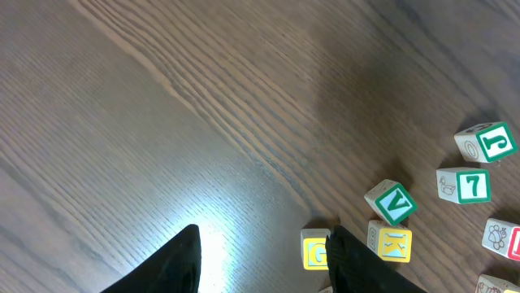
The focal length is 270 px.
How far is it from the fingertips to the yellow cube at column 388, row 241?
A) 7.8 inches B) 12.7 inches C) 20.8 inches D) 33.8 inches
A
